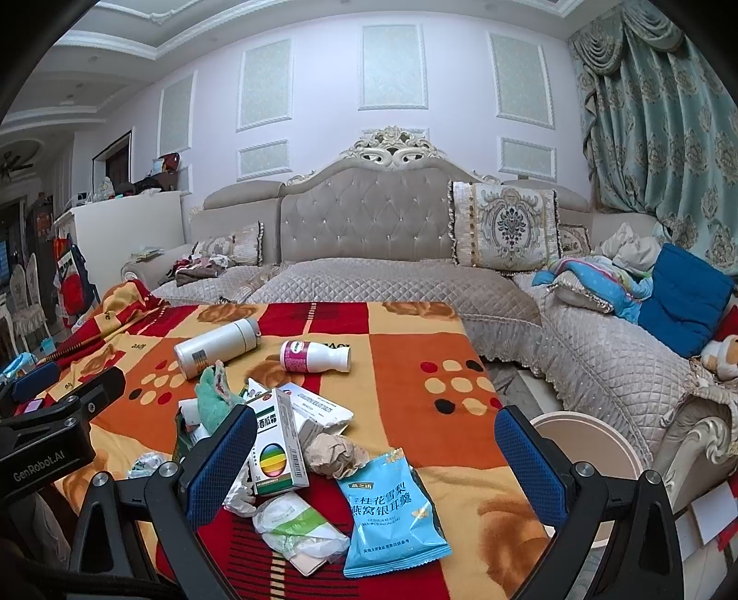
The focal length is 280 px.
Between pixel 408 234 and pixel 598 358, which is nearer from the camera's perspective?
pixel 598 358

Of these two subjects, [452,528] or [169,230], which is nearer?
[452,528]

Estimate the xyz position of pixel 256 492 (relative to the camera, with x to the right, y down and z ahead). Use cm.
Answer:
(-11.1, 15.8, 22.5)

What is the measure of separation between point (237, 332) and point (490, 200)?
58.43 inches

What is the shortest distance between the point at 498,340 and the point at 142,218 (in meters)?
2.457

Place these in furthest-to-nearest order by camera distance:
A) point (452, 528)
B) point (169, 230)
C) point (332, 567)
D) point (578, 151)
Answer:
1. point (169, 230)
2. point (578, 151)
3. point (452, 528)
4. point (332, 567)

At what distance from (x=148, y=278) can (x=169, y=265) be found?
0.195 meters

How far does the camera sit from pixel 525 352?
121.2 cm

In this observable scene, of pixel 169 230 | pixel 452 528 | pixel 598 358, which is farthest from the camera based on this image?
pixel 169 230

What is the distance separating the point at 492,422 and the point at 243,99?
260.1 centimetres

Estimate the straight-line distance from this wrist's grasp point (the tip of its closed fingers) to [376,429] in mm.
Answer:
225

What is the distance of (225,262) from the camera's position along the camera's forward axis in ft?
5.348

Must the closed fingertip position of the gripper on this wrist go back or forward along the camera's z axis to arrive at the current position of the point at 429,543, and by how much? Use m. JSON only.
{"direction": "forward", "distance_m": 0.030}

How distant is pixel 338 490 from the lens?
0.255 metres

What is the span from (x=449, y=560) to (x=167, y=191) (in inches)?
106.75

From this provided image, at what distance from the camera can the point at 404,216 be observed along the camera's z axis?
5.270ft

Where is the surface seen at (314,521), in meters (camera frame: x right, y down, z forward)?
(-0.050, 0.169, 0.204)

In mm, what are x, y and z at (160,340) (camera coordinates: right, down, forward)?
(-528, 31, 570)

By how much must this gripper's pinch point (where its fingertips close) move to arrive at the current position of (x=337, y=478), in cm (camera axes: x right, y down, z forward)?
(-3.4, 10.9, 11.7)

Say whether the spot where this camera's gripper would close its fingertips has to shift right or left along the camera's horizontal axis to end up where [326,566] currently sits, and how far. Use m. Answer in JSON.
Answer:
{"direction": "left", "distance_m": 0.039}

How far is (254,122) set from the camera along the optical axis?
165.6cm

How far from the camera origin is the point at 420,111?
1.551 meters

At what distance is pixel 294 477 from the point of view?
0.740 ft

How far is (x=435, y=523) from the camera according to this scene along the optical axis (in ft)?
0.577

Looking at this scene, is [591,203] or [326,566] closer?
[326,566]

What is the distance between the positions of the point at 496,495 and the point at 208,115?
285.6cm

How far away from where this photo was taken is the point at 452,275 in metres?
1.333
